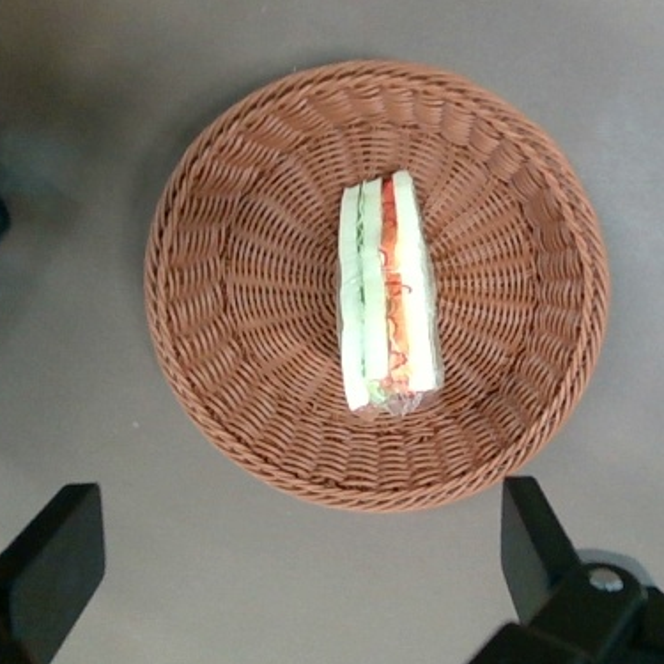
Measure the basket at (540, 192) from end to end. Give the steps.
Real size ≈ 29.2 cm
Endpoints: (144, 285), (608, 285)
Size in pixels = 608 − 144 = 464 px
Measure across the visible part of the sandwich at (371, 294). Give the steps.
Real size ≈ 5.5 cm
Endpoints: (338, 297), (434, 289)
Size in pixels = √((434 − 338)² + (297 − 289)²) = 96 px
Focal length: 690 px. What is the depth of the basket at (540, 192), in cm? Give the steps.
Depth = focal length × real size ÷ size in pixels = 690 × 29.2 ÷ 464 = 43.4 cm
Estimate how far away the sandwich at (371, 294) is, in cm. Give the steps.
Depth = focal length × real size ÷ size in pixels = 690 × 5.5 ÷ 96 = 39.5 cm
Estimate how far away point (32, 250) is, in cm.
49.5
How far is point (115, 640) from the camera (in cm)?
55.6
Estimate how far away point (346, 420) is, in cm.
49.3
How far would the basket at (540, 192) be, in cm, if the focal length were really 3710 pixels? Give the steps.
Depth = focal length × real size ÷ size in pixels = 3710 × 29.2 ÷ 464 = 233.5 cm
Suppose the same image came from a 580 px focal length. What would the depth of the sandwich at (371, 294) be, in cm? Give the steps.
Depth = focal length × real size ÷ size in pixels = 580 × 5.5 ÷ 96 = 33.2 cm
